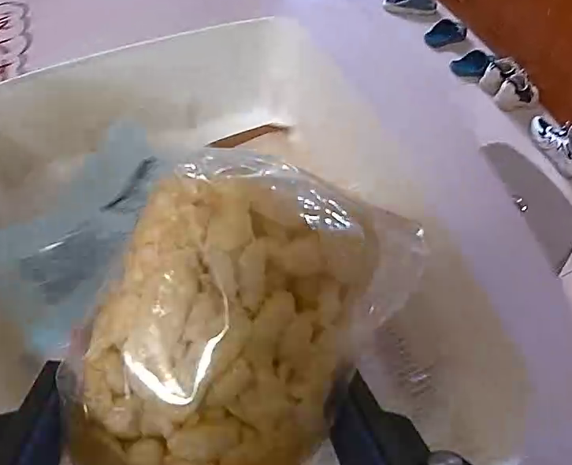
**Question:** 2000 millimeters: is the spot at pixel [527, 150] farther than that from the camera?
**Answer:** Nope.

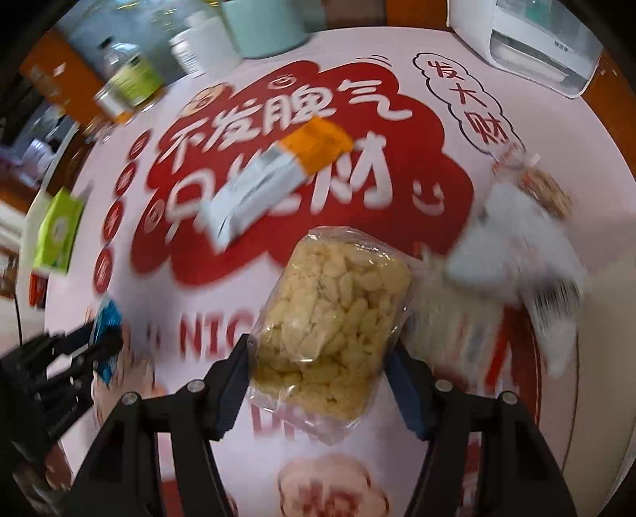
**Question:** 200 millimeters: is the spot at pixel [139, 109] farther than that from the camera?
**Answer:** Yep.

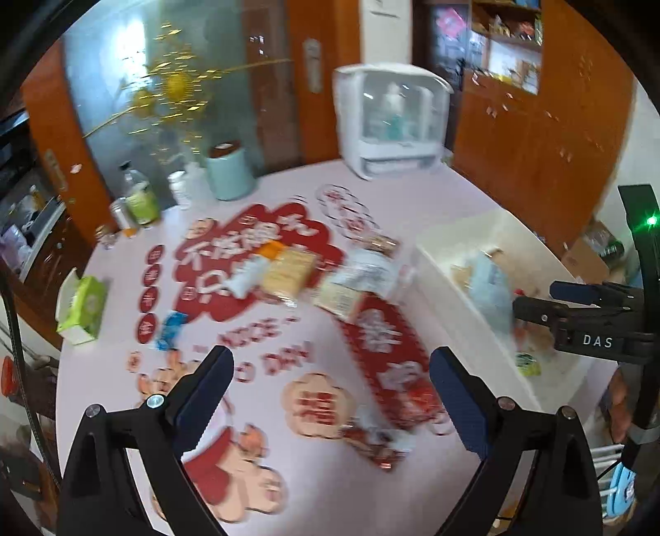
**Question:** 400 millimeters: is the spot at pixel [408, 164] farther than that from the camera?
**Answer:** Yep.

